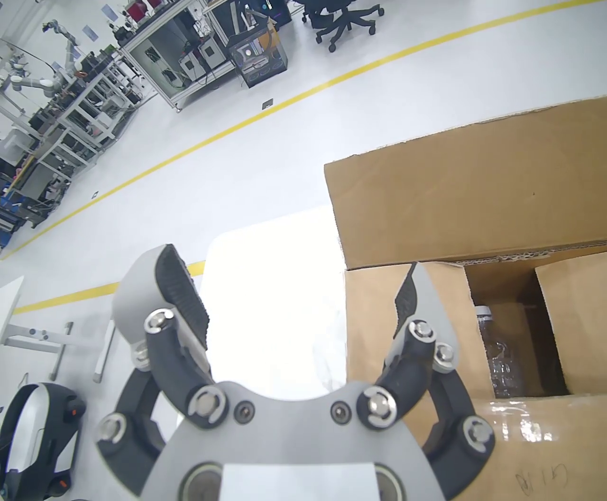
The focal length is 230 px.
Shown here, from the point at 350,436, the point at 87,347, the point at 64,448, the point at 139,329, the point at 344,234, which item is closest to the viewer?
the point at 350,436

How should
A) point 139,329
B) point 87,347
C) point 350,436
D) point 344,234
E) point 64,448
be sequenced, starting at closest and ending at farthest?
point 350,436 → point 139,329 → point 344,234 → point 64,448 → point 87,347

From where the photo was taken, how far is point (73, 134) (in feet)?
10.57

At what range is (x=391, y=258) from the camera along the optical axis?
0.25 metres

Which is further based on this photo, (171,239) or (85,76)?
(85,76)

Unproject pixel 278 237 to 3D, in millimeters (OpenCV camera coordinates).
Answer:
(-42, -35, 546)

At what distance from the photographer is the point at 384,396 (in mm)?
59

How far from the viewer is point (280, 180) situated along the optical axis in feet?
5.06

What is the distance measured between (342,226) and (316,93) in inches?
79.54

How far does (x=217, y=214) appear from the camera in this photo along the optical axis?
165.9 cm

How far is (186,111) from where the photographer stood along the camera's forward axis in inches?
109.97

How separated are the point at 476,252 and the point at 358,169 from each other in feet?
0.48

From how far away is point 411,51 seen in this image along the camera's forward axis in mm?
1568

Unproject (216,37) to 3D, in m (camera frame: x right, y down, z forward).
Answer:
(-0.856, -2.317, 2.304)

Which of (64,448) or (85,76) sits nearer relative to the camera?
(64,448)

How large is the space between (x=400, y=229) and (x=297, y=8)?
424.4cm

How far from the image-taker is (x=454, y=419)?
0.07m

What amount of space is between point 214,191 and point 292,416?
1.93 metres

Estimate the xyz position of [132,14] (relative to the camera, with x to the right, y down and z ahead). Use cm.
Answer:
(-177.7, -258.0, 216.7)

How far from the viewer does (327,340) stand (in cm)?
39.8

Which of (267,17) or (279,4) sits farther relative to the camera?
(279,4)

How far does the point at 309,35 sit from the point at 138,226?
105.48 inches

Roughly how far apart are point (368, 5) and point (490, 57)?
5.332 ft
